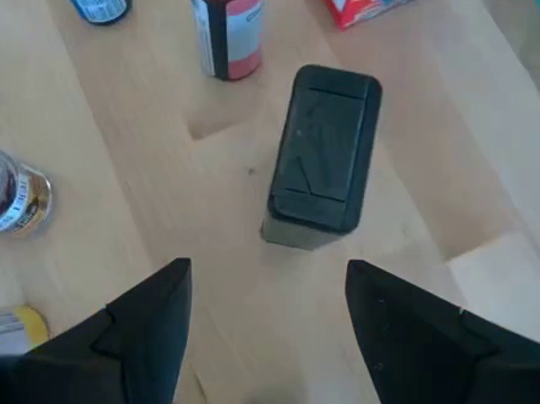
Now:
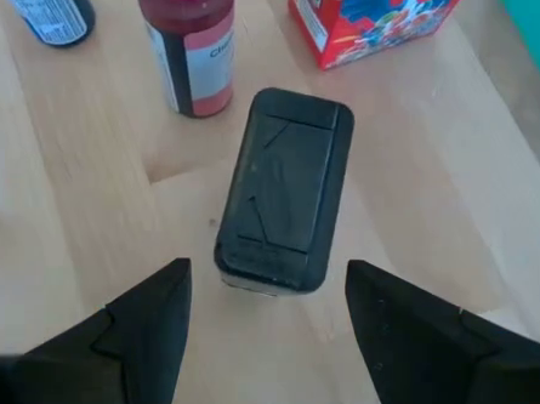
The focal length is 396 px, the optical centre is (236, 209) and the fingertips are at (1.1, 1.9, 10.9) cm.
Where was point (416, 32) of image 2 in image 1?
out of view
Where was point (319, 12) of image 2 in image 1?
out of view
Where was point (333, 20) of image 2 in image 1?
out of view
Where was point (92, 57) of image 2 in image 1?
[132, 32]
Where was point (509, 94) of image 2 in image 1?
[515, 41]
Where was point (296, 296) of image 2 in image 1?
[335, 237]
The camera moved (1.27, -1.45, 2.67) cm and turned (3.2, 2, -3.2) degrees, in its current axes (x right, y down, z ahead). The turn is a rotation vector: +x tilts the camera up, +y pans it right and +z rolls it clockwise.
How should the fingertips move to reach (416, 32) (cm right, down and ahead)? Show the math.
In image 1: out of view, so can't triangulate
Estimated depth ≈ 20.5 cm
Right of the camera ≈ 9.5 cm
Down from the camera ≈ -9.3 cm
From the fingertips = (right, down, depth) − fingertips = (9.5, -9.3, 20.5) − (1.1, 1.9, 10.9) = (8.4, -11.2, 9.6) cm
Is that point where the fingertips would close? no
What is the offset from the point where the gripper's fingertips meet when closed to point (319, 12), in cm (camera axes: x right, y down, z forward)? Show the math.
In image 1: out of view, so can't triangulate
Estimated depth ≈ 18.1 cm
Right of the camera = (x − centre x) × depth / focal length = (319 − 236) × 18.1 / 396 = 3.8 cm
Down from the camera = (y − centre y) × depth / focal length = (12 − 209) × 18.1 / 396 = -9.0 cm
From the fingertips = (right, down, depth) − fingertips = (3.8, -9.0, 18.1) − (1.1, 1.9, 10.9) = (2.7, -10.9, 7.2) cm
Is that point where the fingertips would close? no
